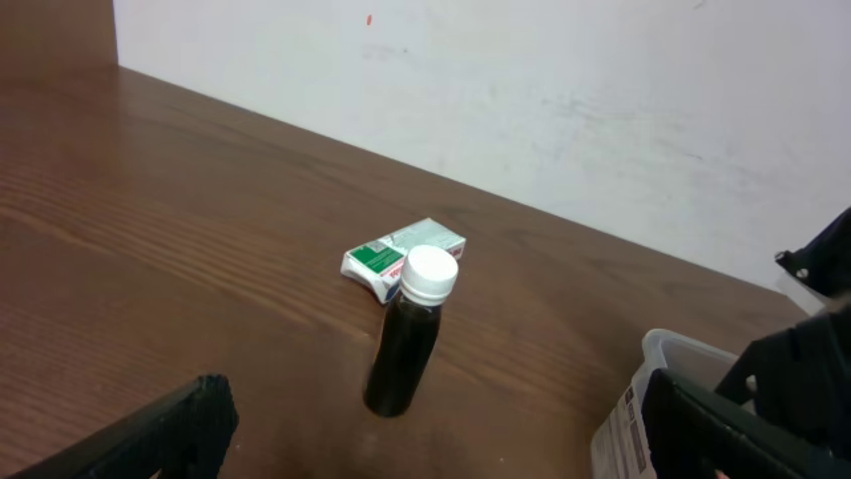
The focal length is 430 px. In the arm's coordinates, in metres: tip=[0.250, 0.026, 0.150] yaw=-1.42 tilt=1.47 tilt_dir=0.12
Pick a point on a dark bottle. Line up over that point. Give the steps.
Dark bottle: pixel (430, 270)
Where the gripper would land: below the image
Gap right in the image: about 0.018 m
Gap up in the image: about 0.125 m
Image right, in the arm's axes = (cos(yaw), sin(yaw)) = (cos(-1.42), sin(-1.42)) = (0.150, -0.989)
Image up, in the arm's axes = (-sin(yaw), cos(yaw)) = (0.989, 0.150)
Move = gap right * image right + gap up * image up = 0.018 * (0.150, -0.989) + 0.125 * (0.989, 0.150) = (0.126, 0.001) m
New position = tip + move = (0.250, 0.026) + (0.126, 0.001) = (0.376, 0.027) m
Length of the move = sqrt(0.126^2 + 0.001^2) = 0.126 m
Already lined up (within 0.02 m)? 0.126 >= 0.02, so no
